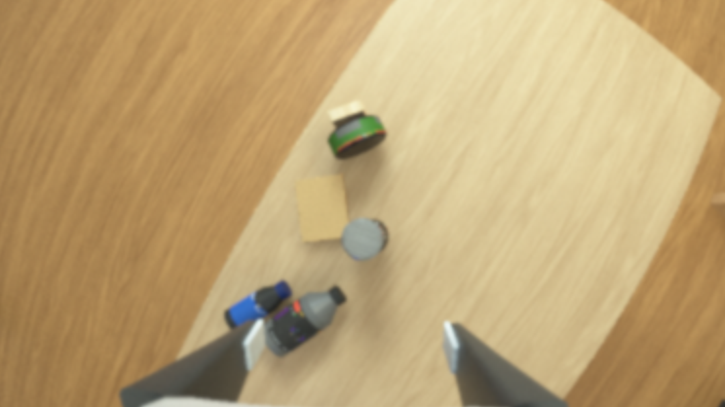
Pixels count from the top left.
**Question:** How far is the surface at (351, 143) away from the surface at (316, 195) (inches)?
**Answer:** ~4.6 in

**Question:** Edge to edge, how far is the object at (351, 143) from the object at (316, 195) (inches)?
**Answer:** ~0.9 in

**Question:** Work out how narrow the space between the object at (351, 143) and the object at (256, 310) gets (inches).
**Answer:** ~8.2 in

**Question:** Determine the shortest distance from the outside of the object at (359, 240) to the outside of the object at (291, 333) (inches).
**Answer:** ~2.5 in

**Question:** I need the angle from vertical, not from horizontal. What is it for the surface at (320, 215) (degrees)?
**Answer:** ~90°

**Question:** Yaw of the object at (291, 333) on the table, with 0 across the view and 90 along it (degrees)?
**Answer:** ~36°

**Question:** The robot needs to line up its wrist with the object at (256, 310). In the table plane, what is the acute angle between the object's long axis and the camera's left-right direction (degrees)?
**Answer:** ~31°

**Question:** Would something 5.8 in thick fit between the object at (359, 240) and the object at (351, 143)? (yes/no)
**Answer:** No

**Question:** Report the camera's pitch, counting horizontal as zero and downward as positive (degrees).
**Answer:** ~82°

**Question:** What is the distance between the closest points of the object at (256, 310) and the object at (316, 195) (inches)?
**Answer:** ~2.6 in

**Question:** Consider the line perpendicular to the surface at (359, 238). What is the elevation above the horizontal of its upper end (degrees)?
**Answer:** ~90°

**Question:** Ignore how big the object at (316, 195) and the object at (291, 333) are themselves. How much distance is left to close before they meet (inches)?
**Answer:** ~2.8 in

